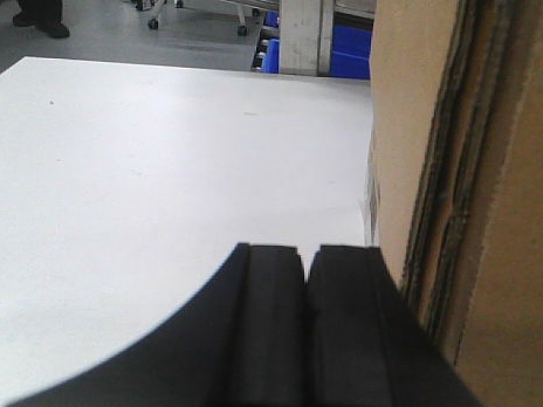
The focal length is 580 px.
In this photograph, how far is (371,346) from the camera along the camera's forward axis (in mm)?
83

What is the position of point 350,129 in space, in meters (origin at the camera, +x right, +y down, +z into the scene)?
(0.080, -0.075, 0.578)

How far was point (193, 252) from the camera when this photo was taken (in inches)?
15.72

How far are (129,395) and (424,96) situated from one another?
0.351ft

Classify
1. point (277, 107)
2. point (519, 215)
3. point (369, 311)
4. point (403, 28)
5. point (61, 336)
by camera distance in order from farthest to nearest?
point (277, 107) > point (61, 336) > point (403, 28) > point (519, 215) > point (369, 311)

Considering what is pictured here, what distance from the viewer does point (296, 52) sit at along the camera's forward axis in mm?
705

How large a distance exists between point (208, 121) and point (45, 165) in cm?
16.3

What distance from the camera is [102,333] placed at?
0.34 m

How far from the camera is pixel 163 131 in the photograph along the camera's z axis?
22.10 inches

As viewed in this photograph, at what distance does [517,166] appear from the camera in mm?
115

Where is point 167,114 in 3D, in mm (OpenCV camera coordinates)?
(-107, -93, 598)

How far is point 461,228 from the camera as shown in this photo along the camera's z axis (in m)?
0.13

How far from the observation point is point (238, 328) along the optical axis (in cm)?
8.5

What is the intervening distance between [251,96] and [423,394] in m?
0.59

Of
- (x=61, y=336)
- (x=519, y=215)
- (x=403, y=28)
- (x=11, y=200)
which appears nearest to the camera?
(x=519, y=215)

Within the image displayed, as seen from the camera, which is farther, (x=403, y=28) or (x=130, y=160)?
(x=130, y=160)

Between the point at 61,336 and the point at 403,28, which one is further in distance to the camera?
the point at 61,336

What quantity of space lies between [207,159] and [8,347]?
0.24m

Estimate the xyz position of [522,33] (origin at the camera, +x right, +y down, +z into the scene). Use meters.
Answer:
(0.049, -0.033, 0.109)

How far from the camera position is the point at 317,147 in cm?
54.0

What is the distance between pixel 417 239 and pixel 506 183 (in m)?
0.04

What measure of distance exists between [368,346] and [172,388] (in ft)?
0.10

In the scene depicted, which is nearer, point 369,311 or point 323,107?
point 369,311
